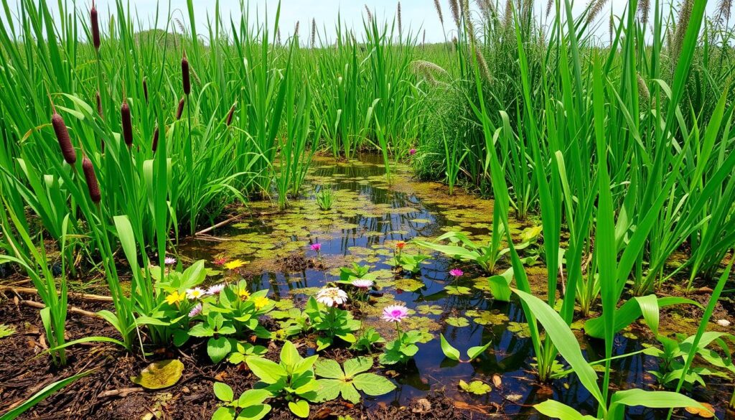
So how far away from us is the dry stick at [69, 309] in this picture? 1268 mm from the camera.
How much distance separates the camera from the spot at pixel [492, 350]? That's 1211 mm.
I want to know how far the dry stick at [69, 309] is from the spot at pixel [503, 352]. They're about 964 mm apart.
Please tell me the depth of the spot at pixel [162, 339] as seen from the camera. Approximately 1195 mm.
What's the z-distance of the spot at pixel [503, 352] from the camera? 1199 mm or so.
